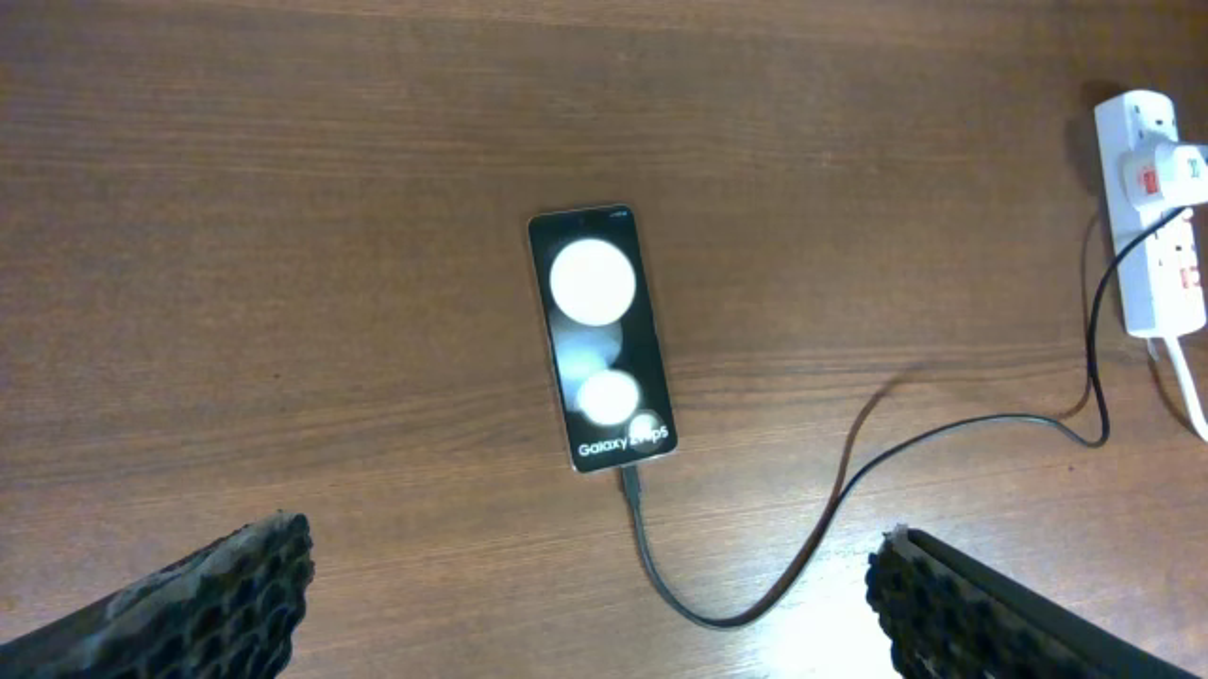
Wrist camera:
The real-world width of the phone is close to 2.7 in.
